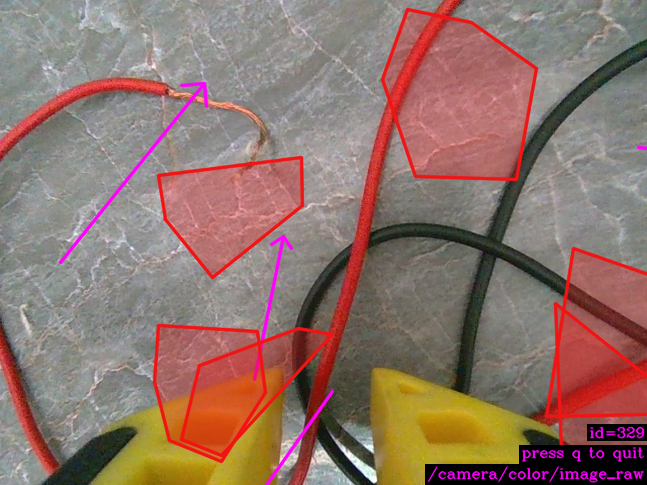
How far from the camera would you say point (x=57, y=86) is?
11.3 cm

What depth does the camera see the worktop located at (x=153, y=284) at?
11.0 cm

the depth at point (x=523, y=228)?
9.0 cm

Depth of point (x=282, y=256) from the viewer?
10.2 cm

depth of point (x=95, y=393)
11.7 cm

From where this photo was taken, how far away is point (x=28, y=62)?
11.5 cm

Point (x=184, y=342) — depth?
10.9 cm

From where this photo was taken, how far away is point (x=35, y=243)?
11.8 cm

